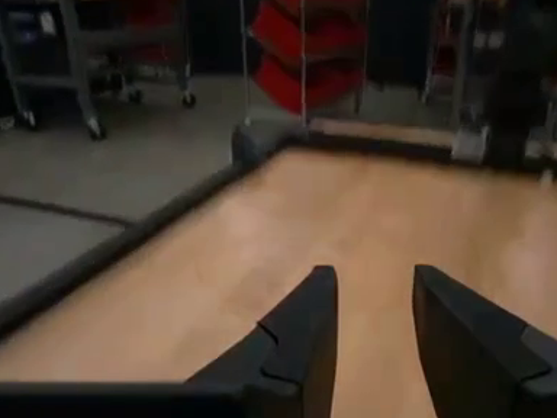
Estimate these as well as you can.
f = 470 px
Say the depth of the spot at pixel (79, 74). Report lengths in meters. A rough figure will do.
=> 3.1 metres.
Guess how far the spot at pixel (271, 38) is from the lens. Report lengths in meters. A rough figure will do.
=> 2.9 metres.
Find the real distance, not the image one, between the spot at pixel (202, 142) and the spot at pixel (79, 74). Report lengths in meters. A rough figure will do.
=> 0.9 metres.
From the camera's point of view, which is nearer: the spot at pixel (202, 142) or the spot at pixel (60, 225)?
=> The spot at pixel (60, 225).
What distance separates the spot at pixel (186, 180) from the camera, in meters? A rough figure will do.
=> 2.6 metres.
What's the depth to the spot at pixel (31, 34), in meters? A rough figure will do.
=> 3.3 metres.
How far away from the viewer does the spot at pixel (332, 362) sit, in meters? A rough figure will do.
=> 0.1 metres.
